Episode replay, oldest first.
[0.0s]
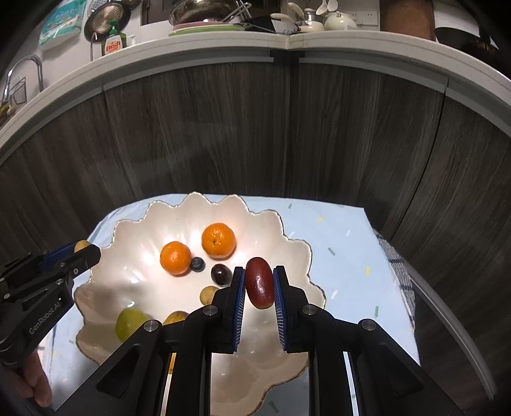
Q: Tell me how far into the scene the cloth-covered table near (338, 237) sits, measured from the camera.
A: That's 30.0 centimetres.
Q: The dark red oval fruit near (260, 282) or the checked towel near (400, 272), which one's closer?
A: The dark red oval fruit is in front.
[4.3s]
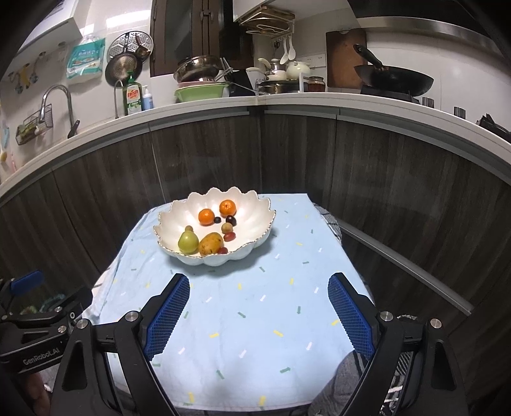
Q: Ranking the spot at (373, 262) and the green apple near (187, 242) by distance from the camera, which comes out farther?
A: The spot at (373, 262) is the more distant one.
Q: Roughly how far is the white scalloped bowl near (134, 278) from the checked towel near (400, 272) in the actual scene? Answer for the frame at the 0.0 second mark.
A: It's about 39.9 centimetres.
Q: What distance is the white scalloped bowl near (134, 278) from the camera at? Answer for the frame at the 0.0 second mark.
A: Maybe 23.2 centimetres.
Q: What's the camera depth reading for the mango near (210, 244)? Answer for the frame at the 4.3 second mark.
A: Estimated at 39.8 centimetres.
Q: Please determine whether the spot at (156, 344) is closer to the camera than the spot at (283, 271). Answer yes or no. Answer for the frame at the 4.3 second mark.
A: Yes
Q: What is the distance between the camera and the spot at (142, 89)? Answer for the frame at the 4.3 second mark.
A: The depth is 76.2 centimetres.
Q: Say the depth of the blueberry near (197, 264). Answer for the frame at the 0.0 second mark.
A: About 25.2 centimetres.
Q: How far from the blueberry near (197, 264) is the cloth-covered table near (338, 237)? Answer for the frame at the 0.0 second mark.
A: It comes to 22.0 centimetres.
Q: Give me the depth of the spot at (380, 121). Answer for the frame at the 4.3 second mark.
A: Estimated at 36.5 centimetres.
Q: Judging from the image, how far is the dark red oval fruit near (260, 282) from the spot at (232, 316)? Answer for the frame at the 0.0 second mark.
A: I get 3.8 centimetres.
